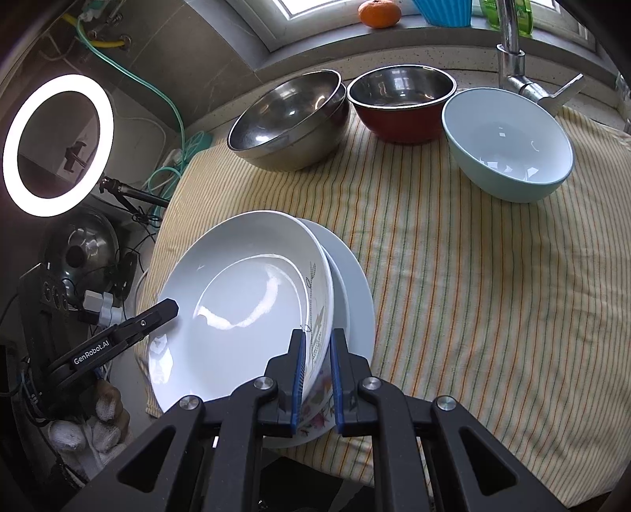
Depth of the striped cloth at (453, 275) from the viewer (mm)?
Approx. 161 mm

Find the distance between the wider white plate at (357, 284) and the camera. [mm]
Approx. 164 mm

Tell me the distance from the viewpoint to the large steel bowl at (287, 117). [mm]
Approx. 258 mm

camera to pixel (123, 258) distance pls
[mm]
Approx. 518 mm

